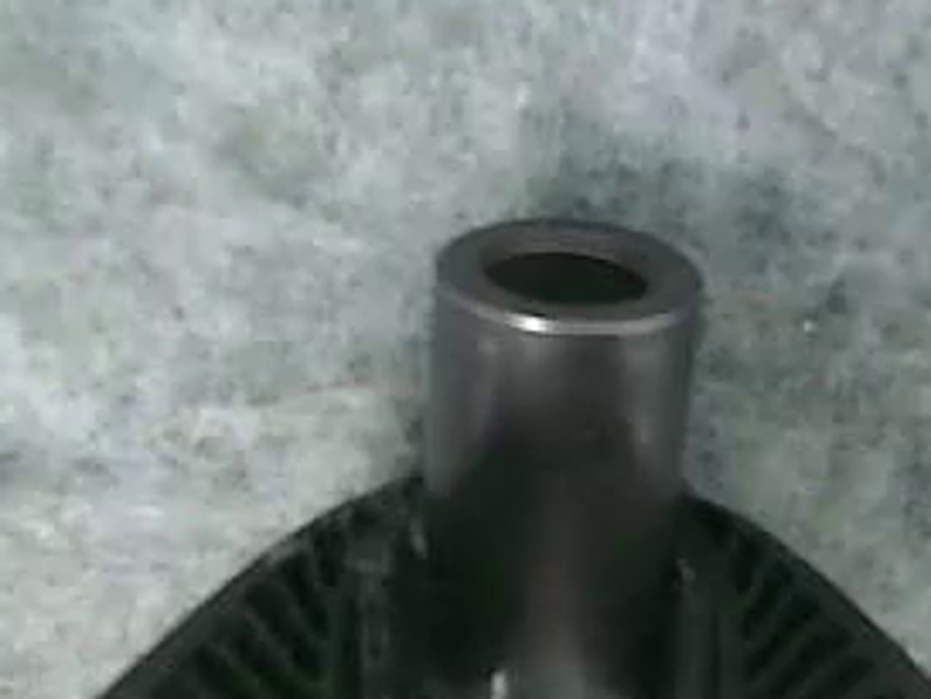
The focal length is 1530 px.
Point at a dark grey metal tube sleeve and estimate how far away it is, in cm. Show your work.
Position in the image: (564, 322)
Opposite edges: (429, 473), (684, 496)
Apparent span = √((684 - 429)² + (496 - 473)²) = 256 px
Real span ≈ 1.8 cm
Depth = focal length · real span / apparent span = 1530 · 1.8 / 256 = 10.8 cm
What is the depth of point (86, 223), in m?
0.12
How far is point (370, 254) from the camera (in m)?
0.12
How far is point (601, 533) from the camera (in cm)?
10.6
